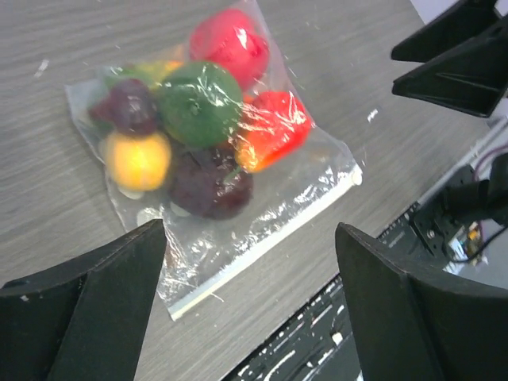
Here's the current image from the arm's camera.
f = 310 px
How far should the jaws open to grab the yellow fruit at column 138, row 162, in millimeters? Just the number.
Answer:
57
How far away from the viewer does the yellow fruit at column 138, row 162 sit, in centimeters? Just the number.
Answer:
27.2
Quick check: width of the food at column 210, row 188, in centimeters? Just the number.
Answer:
7.9
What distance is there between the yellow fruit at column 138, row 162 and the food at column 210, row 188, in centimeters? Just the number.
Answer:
6.8
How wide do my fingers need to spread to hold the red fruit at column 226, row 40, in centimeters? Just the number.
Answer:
7.3
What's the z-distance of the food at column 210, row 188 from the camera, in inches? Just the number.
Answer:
11.5
